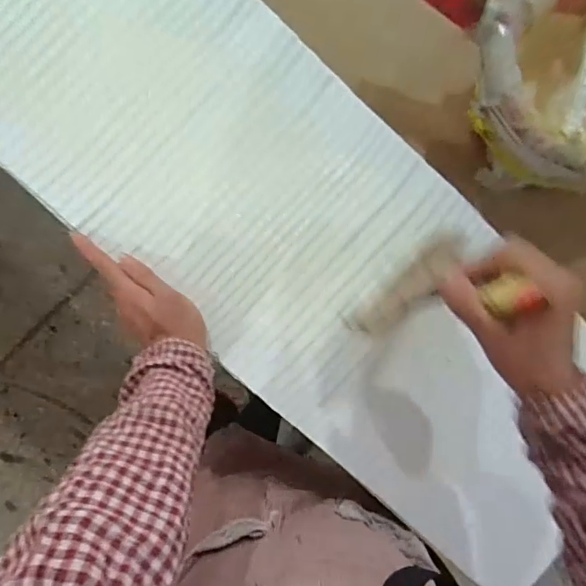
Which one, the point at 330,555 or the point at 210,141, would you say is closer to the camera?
the point at 330,555

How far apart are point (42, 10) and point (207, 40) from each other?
0.164m

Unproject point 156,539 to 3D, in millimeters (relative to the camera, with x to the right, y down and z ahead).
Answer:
(-77, 141, 286)

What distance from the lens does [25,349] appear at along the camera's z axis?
1.270m

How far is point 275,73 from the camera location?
20.78 inches

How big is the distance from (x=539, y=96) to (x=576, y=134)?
0.376 feet

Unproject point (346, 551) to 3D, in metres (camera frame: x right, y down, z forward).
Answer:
(0.046, 0.221, 0.418)

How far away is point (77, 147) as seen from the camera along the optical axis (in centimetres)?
52.1

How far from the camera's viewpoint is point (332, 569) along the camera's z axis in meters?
0.389

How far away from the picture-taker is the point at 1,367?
1264mm

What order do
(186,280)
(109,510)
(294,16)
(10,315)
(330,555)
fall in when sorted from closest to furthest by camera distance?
(109,510) → (330,555) → (186,280) → (294,16) → (10,315)

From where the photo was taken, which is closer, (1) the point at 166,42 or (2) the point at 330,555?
(2) the point at 330,555

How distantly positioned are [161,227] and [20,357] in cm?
94.9

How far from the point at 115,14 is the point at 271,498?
0.525 meters

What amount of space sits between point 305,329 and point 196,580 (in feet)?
0.824

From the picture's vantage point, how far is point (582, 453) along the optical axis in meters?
0.312

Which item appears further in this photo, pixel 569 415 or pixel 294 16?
pixel 294 16

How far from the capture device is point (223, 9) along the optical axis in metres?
0.528

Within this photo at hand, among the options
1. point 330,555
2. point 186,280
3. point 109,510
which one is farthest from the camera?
point 186,280

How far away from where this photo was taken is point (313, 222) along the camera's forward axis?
51.7 centimetres

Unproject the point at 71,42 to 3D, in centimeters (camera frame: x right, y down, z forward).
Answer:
(-21.8, -24.7, 53.0)

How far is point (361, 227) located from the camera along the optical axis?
1.703 ft

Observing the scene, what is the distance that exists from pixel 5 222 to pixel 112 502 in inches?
45.65
